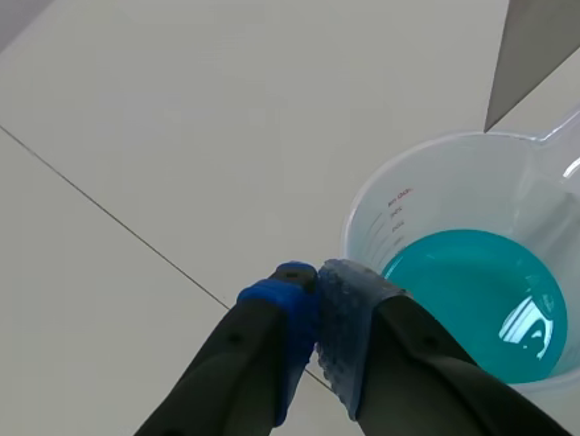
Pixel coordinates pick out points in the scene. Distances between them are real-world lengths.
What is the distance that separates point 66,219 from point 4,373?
0.330 feet

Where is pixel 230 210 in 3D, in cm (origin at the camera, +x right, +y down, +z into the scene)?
(-3.5, -0.4, 30.7)

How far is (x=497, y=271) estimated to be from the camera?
0.762 feet

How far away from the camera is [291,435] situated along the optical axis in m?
0.24

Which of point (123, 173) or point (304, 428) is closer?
point (304, 428)

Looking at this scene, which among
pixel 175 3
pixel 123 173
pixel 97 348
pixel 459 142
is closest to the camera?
pixel 459 142

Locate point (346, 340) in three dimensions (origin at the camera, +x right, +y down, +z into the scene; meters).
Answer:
(0.011, 0.024, 0.101)

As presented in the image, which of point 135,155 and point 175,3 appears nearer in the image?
point 135,155

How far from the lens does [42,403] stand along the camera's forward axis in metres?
0.27

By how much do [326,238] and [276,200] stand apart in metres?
0.04

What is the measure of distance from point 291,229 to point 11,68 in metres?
0.28

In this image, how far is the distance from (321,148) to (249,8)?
13.7cm

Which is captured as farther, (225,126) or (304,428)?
(225,126)

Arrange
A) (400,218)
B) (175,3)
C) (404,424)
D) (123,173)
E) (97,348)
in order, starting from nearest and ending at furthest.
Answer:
(404,424)
(400,218)
(97,348)
(123,173)
(175,3)

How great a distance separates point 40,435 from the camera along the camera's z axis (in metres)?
0.26

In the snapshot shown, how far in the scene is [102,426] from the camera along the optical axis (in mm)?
259

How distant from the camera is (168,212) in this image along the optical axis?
31.6cm

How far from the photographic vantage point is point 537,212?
216 mm

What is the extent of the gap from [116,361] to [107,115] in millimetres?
177

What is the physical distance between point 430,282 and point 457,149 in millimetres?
64

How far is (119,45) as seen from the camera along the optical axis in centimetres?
39.5

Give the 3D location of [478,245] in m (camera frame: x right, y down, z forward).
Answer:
(0.085, 0.013, 0.237)

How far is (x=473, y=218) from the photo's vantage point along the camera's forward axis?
0.774 ft
